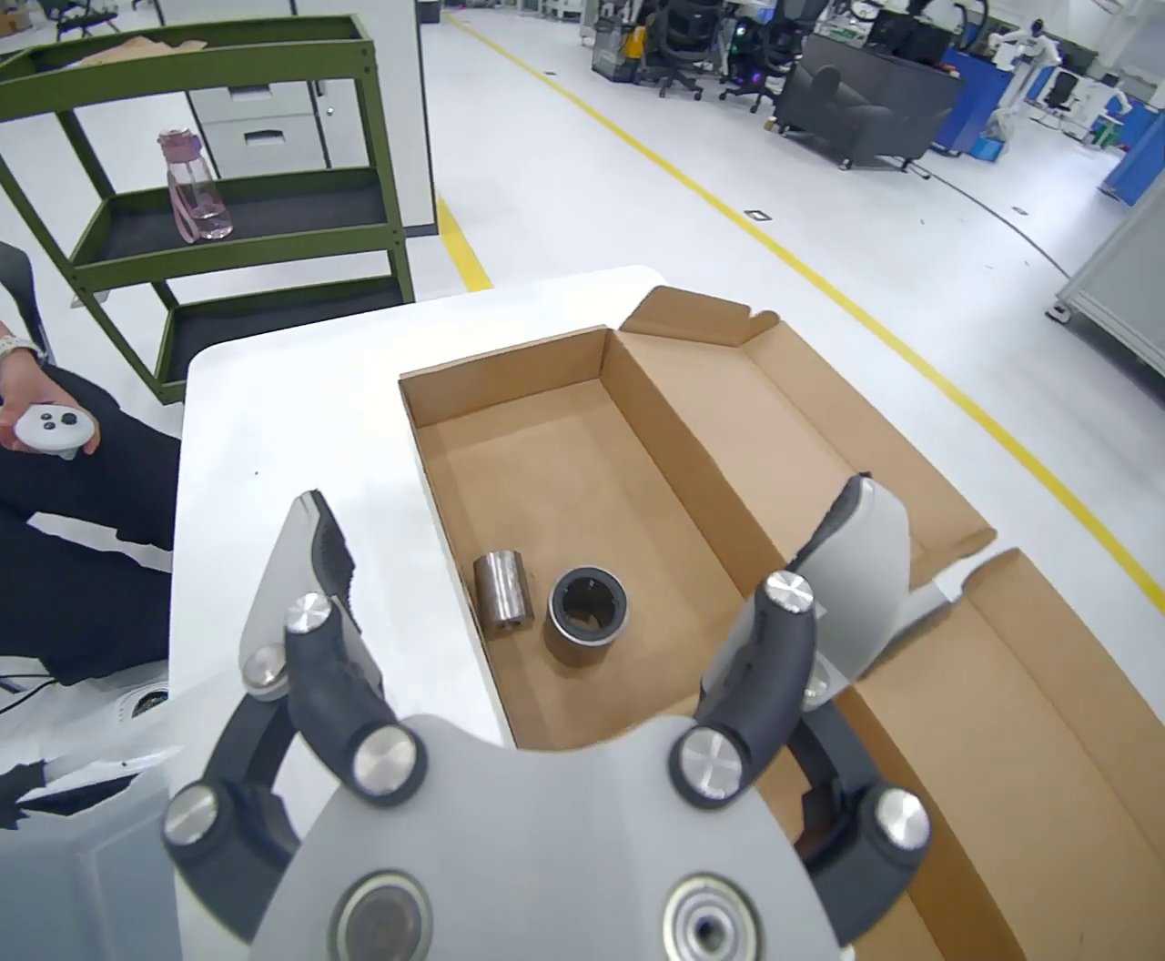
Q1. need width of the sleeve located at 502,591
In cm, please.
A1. 4cm, roughly.

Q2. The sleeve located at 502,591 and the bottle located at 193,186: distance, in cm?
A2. roughly 114cm

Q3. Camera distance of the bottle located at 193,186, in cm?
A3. Approximately 85cm.

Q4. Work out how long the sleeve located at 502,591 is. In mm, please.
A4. Estimated 56mm.

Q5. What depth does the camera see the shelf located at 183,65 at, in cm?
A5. I'd say 60cm.

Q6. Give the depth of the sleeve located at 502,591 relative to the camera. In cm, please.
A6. 30cm or so.

